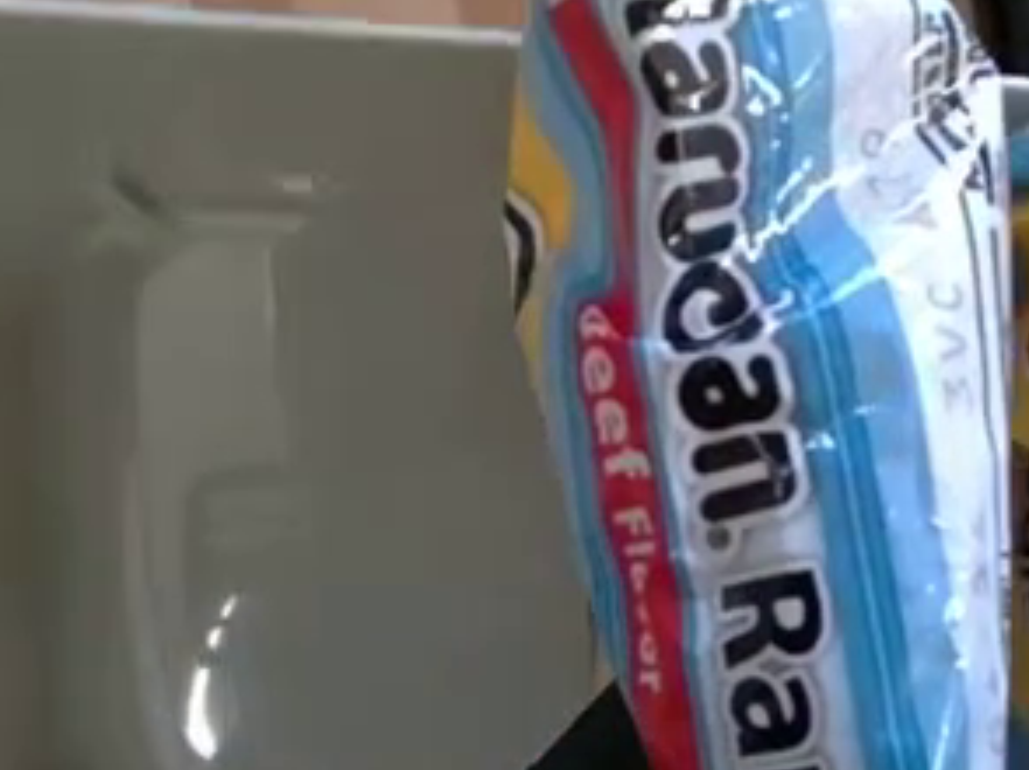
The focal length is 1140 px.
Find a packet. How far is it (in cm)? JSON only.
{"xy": [761, 253], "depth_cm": 6.6}
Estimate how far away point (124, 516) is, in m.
0.191
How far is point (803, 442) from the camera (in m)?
0.064
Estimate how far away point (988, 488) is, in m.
0.071
